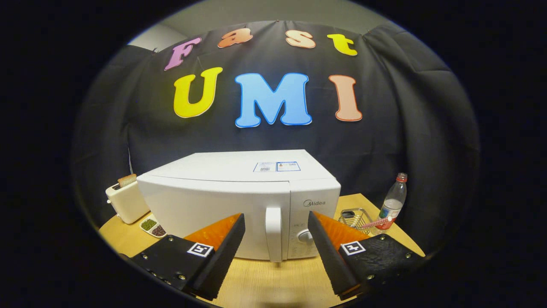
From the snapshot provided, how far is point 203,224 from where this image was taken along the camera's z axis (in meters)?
0.18

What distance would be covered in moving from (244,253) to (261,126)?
1.756 feet

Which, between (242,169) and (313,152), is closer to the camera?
(242,169)

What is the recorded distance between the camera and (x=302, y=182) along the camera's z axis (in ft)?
0.58

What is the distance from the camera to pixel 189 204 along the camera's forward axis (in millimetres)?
172

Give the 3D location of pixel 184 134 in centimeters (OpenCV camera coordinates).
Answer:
(-46.7, -14.6, 58.0)

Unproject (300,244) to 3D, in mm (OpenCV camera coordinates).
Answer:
(40, 167, 198)

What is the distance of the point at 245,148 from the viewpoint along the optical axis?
24.01 inches

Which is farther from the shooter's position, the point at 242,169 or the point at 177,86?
the point at 177,86

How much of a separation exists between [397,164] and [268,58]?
94.0cm

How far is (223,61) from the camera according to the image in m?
0.51

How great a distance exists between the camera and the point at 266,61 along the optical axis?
0.52m

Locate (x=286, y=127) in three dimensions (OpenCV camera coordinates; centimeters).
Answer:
(3.7, -16.1, 59.6)

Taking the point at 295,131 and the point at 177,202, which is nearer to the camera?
the point at 177,202

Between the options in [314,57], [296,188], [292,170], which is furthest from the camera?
[314,57]

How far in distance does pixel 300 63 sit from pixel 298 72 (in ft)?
0.25

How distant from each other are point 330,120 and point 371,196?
0.52 meters

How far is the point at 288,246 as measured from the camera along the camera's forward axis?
200 millimetres

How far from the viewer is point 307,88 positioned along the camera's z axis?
0.55 metres

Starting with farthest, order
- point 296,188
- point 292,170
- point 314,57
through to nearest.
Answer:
point 314,57, point 292,170, point 296,188

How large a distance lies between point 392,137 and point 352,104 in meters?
0.30

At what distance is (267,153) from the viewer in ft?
1.18

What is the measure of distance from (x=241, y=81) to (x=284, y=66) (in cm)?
22.2
